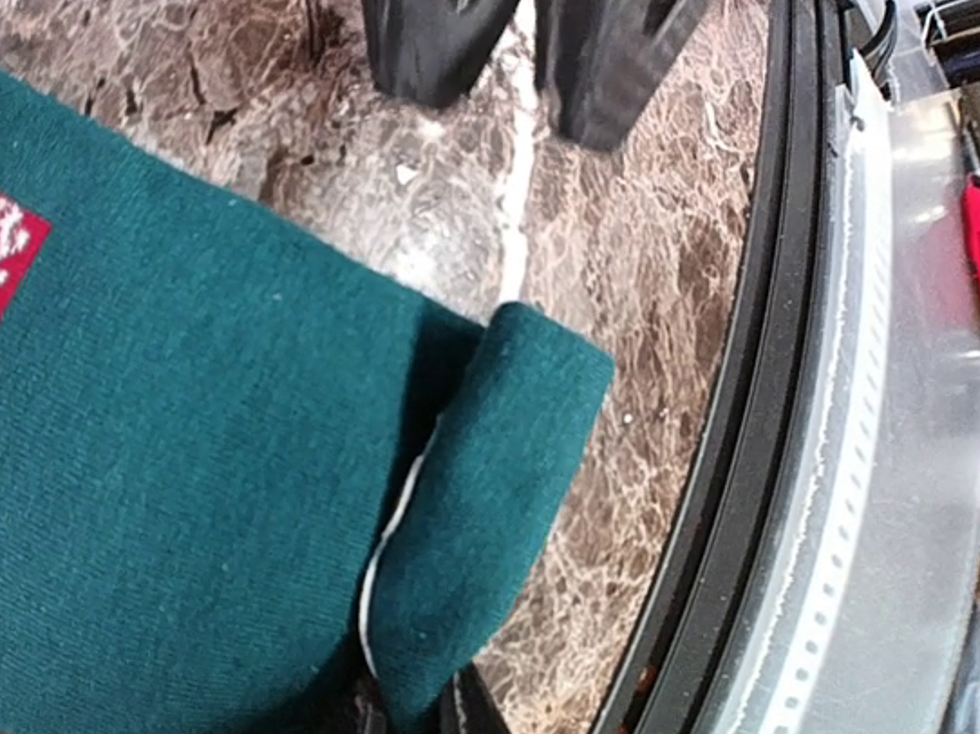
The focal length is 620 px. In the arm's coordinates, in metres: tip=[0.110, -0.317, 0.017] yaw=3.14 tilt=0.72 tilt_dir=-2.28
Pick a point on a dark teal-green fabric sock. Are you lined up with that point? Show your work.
Dark teal-green fabric sock: pixel (118, 483)
Going straight down, the gripper lands at: (386, 661)
Error right in the picture ≈ -0.043 m
Error up in the picture ≈ 0.035 m
Picture right, in the arm's axes = (cos(yaw), sin(yaw)) = (cos(3.14), sin(3.14)) = (-1.000, 0.002)
Picture up, in the arm's axes = (-sin(yaw), cos(yaw)) = (-0.002, -1.000)
Move = error right * picture right + error up * picture up = -0.043 * (-1.000, 0.002) + 0.035 * (-0.002, -1.000) = (0.043, -0.035) m
Goal = tip + move = (0.110, -0.317) + (0.043, -0.035) = (0.153, -0.352) m
Distance to move = sqrt(0.043^2 + (-0.035)^2) = 0.055 m
Lined up (within 0.02 m)? 0.055 >= 0.02, so no
